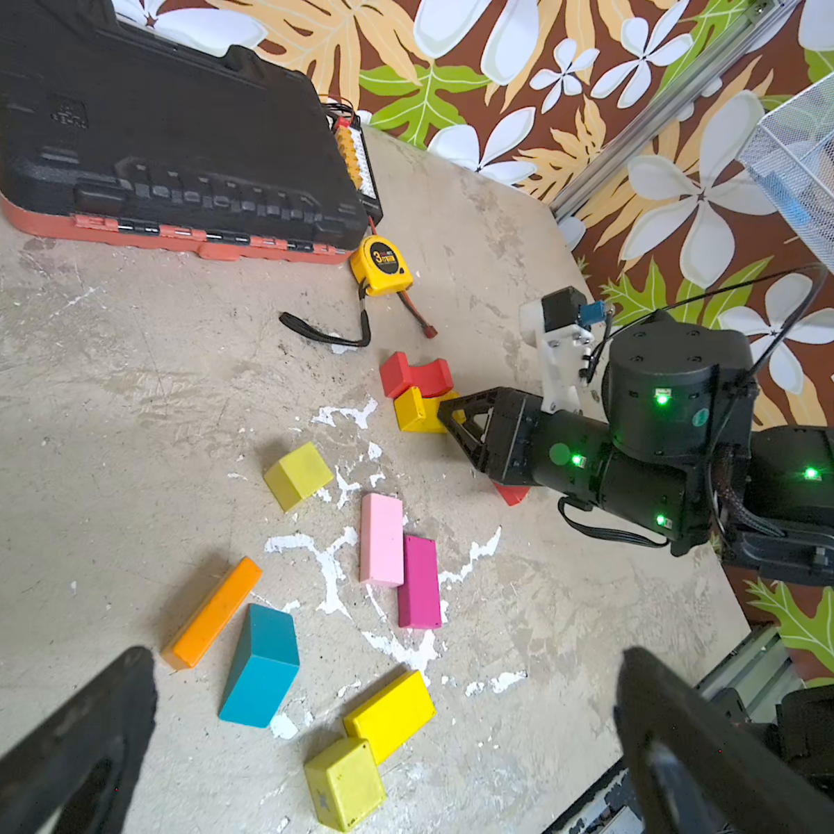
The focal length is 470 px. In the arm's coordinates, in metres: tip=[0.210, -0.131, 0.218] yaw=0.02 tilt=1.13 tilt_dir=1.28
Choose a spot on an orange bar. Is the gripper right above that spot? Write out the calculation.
Orange bar: at (187, 650)
Where the gripper would land: (160, 717)
Error right in the picture ≈ 0.001 m
Error up in the picture ≈ 0.026 m
Picture right, in the arm's axes = (cos(yaw), sin(yaw)) = (cos(0.02), sin(0.02)) = (1.000, 0.020)
Picture up, in the arm's axes = (-sin(yaw), cos(yaw)) = (-0.020, 1.000)
Move = error right × picture right + error up × picture up = 0.001 × (1.000, 0.020) + 0.026 × (-0.020, 1.000) = (0.000, 0.026) m
Goal = tip + move = (0.210, -0.131) + (0.000, 0.026) = (0.210, -0.105) m
Length of the move = √(0.000² + 0.026²) = 0.026 m
Lined up (within 0.02 m)? 0.026 ≥ 0.02, so no
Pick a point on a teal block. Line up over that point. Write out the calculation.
Teal block: at (266, 664)
Where the gripper would land: (160, 717)
Error right in the picture ≈ 0.043 m
Error up in the picture ≈ 0.022 m
Picture right, in the arm's axes = (cos(yaw), sin(yaw)) = (cos(0.02), sin(0.02)) = (1.000, 0.020)
Picture up, in the arm's axes = (-sin(yaw), cos(yaw)) = (-0.020, 1.000)
Move = error right × picture right + error up × picture up = 0.043 × (1.000, 0.020) + 0.022 × (-0.020, 1.000) = (0.043, 0.023) m
Goal = tip + move = (0.210, -0.131) + (0.043, 0.023) = (0.253, -0.108) m
Length of the move = √(0.043² + 0.023²) = 0.049 m
Already lined up (within 0.02 m)? 0.049 ≥ 0.02, so no
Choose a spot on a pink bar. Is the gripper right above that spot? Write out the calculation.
Pink bar: at (419, 592)
Where the gripper would land: (160, 717)
Error right in the picture ≈ 0.159 m
Error up in the picture ≈ 0.074 m
Picture right, in the arm's axes = (cos(yaw), sin(yaw)) = (cos(0.02), sin(0.02)) = (1.000, 0.020)
Picture up, in the arm's axes = (-sin(yaw), cos(yaw)) = (-0.020, 1.000)
Move = error right × picture right + error up × picture up = 0.159 × (1.000, 0.020) + 0.074 × (-0.020, 1.000) = (0.158, 0.077) m
Goal = tip + move = (0.210, -0.131) + (0.158, 0.077) = (0.368, -0.054) m
Length of the move = √(0.158² + 0.077²) = 0.176 m
Lined up (within 0.02 m)? 0.176 ≥ 0.02, so no
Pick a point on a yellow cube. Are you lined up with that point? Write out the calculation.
Yellow cube: at (396, 714)
Where the gripper would land: (160, 717)
Error right in the picture ≈ 0.137 m
Error up in the picture ≈ 0.001 m
Picture right, in the arm's axes = (cos(yaw), sin(yaw)) = (cos(0.02), sin(0.02)) = (1.000, 0.020)
Picture up, in the arm's axes = (-sin(yaw), cos(yaw)) = (-0.020, 1.000)
Move = error right × picture right + error up × picture up = 0.137 × (1.000, 0.020) + 0.001 × (-0.020, 1.000) = (0.137, 0.004) m
Goal = tip + move = (0.210, -0.131) + (0.137, 0.004) = (0.347, -0.127) m
Length of the move = √(0.137² + 0.004²) = 0.137 m
Lined up (within 0.02 m)? 0.137 ≥ 0.02, so no
